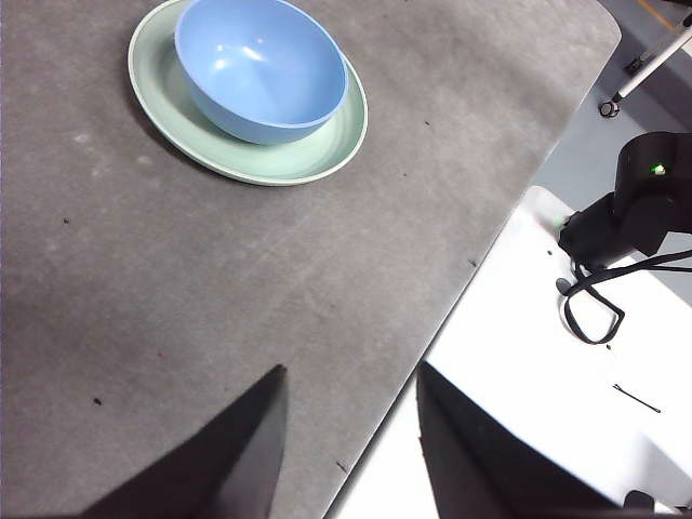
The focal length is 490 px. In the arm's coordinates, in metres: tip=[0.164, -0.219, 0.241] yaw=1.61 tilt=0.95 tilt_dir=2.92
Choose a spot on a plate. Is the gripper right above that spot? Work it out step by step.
Plate: pixel (325, 151)
Spot straight below the gripper: (235, 485)
Gap right in the picture ≈ 0.043 m
Gap up in the picture ≈ 0.271 m
Picture right, in the arm's axes = (cos(yaw), sin(yaw)) = (cos(1.61), sin(1.61)) = (-0.039, 0.999)
Picture up, in the arm's axes = (-sin(yaw), cos(yaw)) = (-0.999, -0.039)
Move = gap right × picture right + gap up × picture up = 0.043 × (-0.039, 0.999) + 0.271 × (-0.999, -0.039) = (-0.272, 0.032) m
Goal = tip + move = (0.164, -0.219) + (-0.272, 0.032) = (-0.108, -0.187) m
Distance to move = √((-0.272)² + 0.032²) = 0.274 m
Lined up (within 0.02 m)? 0.274 ≥ 0.02, so no
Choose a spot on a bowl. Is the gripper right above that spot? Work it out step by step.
Bowl: pixel (262, 66)
Spot straight below the gripper: (235, 485)
Gap right in the picture ≈ -0.023 m (measured in the arm's xy plane; from this camera angle, the point appears right of the landing spot)
Gap up in the picture ≈ 0.340 m
Picture right, in the arm's axes = (cos(yaw), sin(yaw)) = (cos(1.61), sin(1.61)) = (-0.039, 0.999)
Picture up, in the arm's axes = (-sin(yaw), cos(yaw)) = (-0.999, -0.039)
Move = gap right × picture right + gap up × picture up = -0.023 × (-0.039, 0.999) + 0.340 × (-0.999, -0.039) = (-0.339, -0.036) m
Goal = tip + move = (0.164, -0.219) + (-0.339, -0.036) = (-0.175, -0.255) m
Distance to move = √((-0.339)² + (-0.036)²) = 0.341 m
Lined up (within 0.02 m)? 0.341 ≥ 0.02, so no
